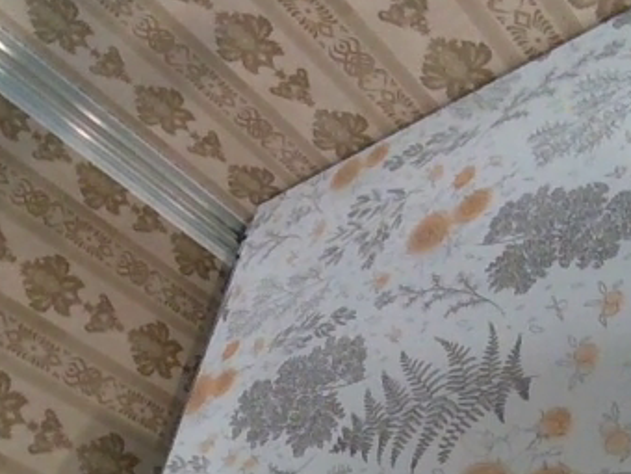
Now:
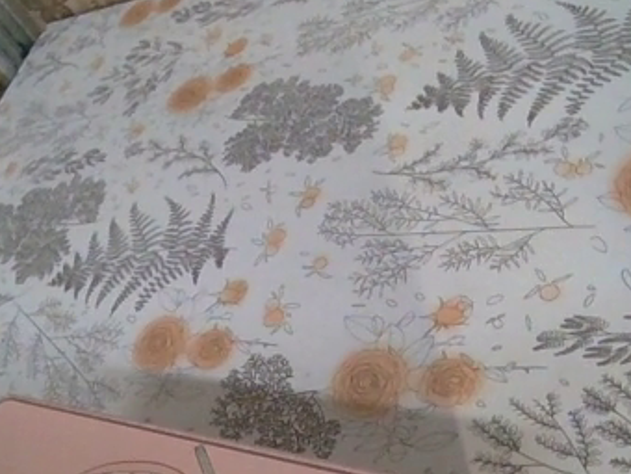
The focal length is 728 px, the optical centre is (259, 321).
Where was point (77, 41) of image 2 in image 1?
[292, 214]
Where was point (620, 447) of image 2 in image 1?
out of view
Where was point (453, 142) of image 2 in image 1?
out of view
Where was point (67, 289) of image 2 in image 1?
[353, 453]
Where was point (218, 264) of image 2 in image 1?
[523, 396]
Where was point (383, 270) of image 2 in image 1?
out of view
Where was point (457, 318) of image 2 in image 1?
out of view
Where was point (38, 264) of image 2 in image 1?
[313, 433]
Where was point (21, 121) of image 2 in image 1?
[256, 299]
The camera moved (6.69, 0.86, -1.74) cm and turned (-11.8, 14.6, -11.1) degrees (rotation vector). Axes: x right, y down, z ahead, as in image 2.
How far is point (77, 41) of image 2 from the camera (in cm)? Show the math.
Match in image 1: (292, 214)
Lens distortion: small
Without the rotation = (292, 214) rotated by (11.8, -14.6, 11.1) degrees = (139, 41)
Disparity in x = 139 - 77 = 62 px
Pixels from centre = 139 - 259 = -120 px
Depth = (focal length · move right - pixels from centre · move ahead) / disparity = (728 · 6.69 - (-120) · (-1.74)) / 62 = (4870.32 - 208.8) / 62 = 4661.52 / 62 = 75.2 cm
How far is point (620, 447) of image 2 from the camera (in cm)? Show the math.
Match in image 1: out of view, so can't triangulate
Depth by eye ≈ 29.8 cm
